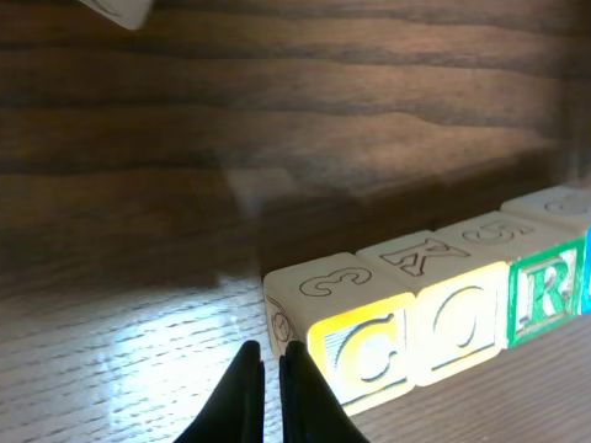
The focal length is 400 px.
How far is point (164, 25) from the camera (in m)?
0.091
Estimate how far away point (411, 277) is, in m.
0.102
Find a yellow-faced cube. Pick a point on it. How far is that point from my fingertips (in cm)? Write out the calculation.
Where the fingertips would meet: pixel (265, 363), depth ≈ 9.5 cm
Yellow-faced cube: pixel (454, 276), depth ≈ 10.0 cm
Ahead = object depth - fingertip depth = 10.0 - 9.5 = 0.5 cm
Right of the fingertips ≈ 4.8 cm
Down from the fingertips ≈ -2.0 cm
Straight-line distance = sqrt(ahead^2 + right^2 + down^2) = sqrt(0.5^2 + 4.8^2 + (-2.0)^2) = 5.2 cm
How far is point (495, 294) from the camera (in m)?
0.106
